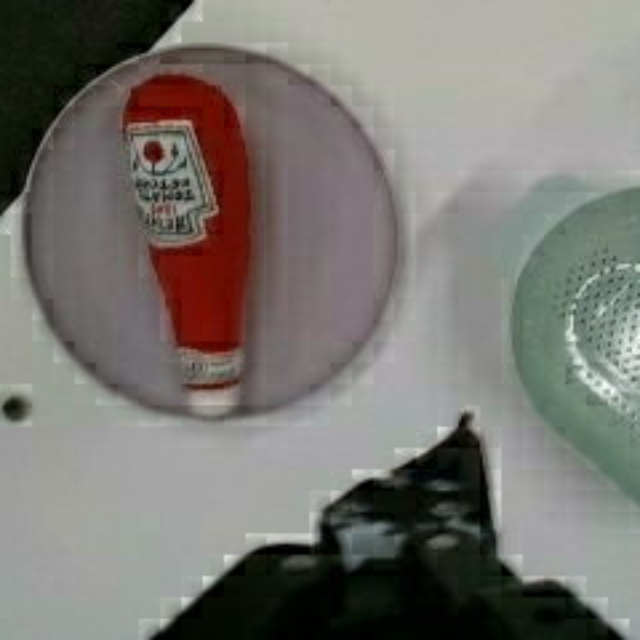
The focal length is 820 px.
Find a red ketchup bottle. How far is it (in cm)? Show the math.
Position in the image: (185, 142)
Edges: (149, 252), (246, 236)
Span in the image = √((246 − 149)² + (252 − 236)²) = 98 px
Actual span ≈ 5.9 cm
Distance = focal length × actual span ÷ span in the image = 820 × 5.9 ÷ 98 = 49.4 cm
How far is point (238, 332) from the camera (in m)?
0.523
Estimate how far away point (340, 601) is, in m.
0.104
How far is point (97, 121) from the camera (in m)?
0.539
